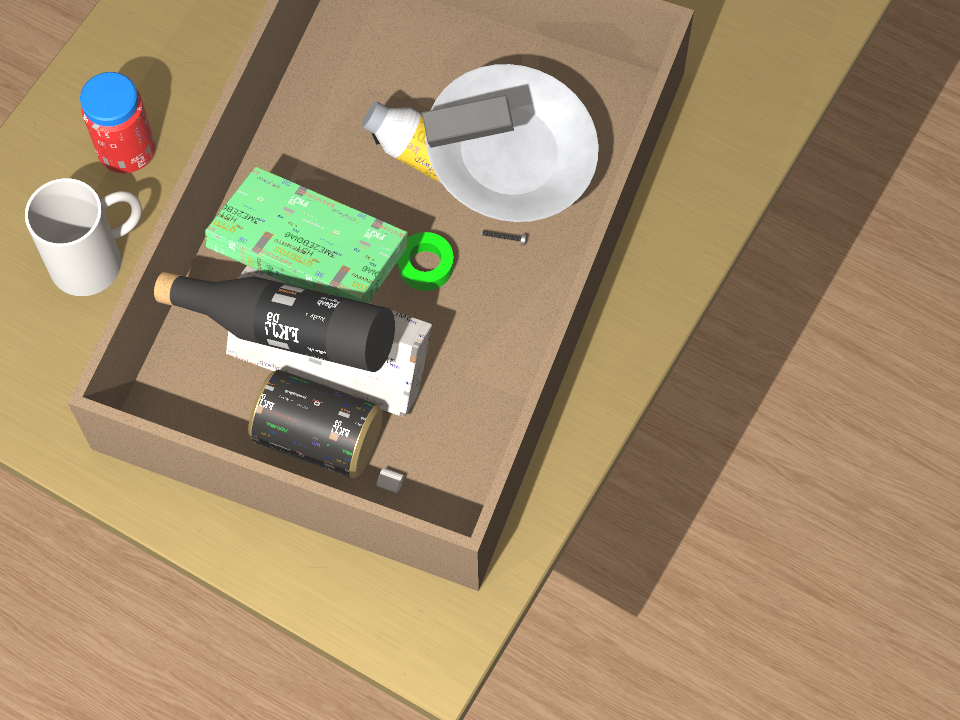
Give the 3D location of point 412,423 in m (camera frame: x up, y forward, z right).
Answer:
(-0.061, 1.957, -0.065)

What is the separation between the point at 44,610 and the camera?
2803 mm

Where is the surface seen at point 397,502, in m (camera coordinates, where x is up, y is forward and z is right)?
(-0.136, 1.925, -0.079)

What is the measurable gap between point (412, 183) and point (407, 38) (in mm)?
173

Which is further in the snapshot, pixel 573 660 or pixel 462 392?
pixel 573 660

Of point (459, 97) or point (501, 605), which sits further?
point (459, 97)

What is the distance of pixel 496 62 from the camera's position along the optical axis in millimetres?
2116

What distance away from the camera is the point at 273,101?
2099mm

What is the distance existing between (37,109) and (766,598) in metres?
1.255

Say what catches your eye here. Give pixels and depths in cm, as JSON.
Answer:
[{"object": "can", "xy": [315, 423], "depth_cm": 188.0}, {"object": "cap", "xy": [390, 480], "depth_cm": 191.4}]

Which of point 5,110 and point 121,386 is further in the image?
point 5,110

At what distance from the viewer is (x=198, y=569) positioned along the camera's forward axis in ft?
6.244

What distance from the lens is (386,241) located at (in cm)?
192.7

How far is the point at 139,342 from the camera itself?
194.9cm

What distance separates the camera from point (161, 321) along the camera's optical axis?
6.540ft

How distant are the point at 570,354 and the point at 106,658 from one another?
3.568ft

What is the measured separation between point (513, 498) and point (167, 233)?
1.357 ft

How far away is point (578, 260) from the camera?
2.024 m
